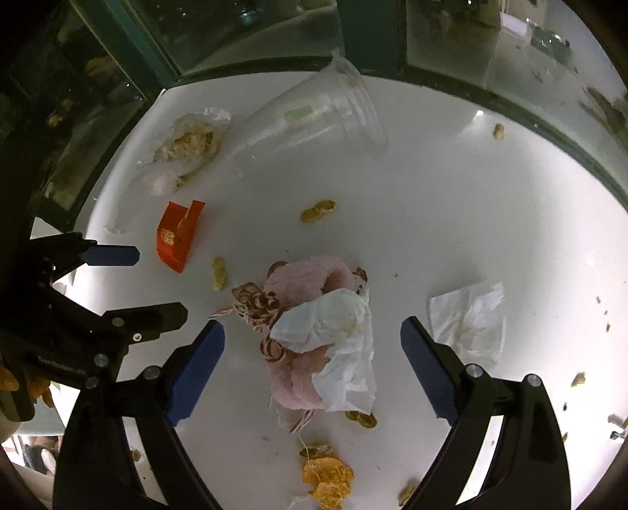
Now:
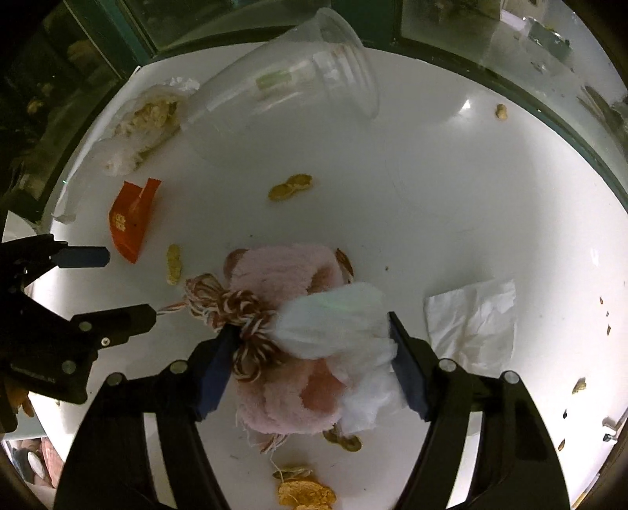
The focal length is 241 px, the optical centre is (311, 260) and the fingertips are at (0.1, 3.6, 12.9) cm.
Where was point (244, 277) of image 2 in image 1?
[275, 283]
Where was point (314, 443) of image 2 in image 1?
[336, 421]
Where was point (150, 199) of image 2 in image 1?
[195, 218]
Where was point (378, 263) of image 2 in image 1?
[389, 271]
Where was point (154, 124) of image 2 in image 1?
[194, 152]
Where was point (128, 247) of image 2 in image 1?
[175, 259]
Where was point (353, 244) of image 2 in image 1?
[369, 257]
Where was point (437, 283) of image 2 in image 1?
[438, 286]
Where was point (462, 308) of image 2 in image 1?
[457, 305]
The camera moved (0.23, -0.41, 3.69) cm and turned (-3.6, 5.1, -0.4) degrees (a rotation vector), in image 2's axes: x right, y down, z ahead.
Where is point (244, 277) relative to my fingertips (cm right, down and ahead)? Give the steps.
Match in image 1: (275, 283)
Lens distortion: small
Corrected for the turn = (275, 283) rotated by (3.6, -5.1, 0.4) degrees = (253, 268)
Disparity in x = 253 - 244 = 9 px, too small to triangulate
Estimated depth: about 11.4 cm
Right of the camera: about -3.3 cm
Down from the camera: about 0.9 cm
Offset = (right, down, depth) - fingertips = (-3.3, 0.9, 11.4) - (0.1, 3.6, 12.9) = (-3.4, -2.7, -1.5) cm
Between the fingers? no
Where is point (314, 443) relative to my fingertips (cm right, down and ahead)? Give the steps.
Match in image 1: (336, 421)
Lens distortion: too large to triangulate
Estimated depth: about 11.4 cm
Right of the camera: about 0.2 cm
Down from the camera: about 11.1 cm
Offset = (right, down, depth) - fingertips = (0.2, 11.1, 11.4) - (0.1, 3.6, 12.9) = (0.1, 7.5, -1.5) cm
Between the fingers? no
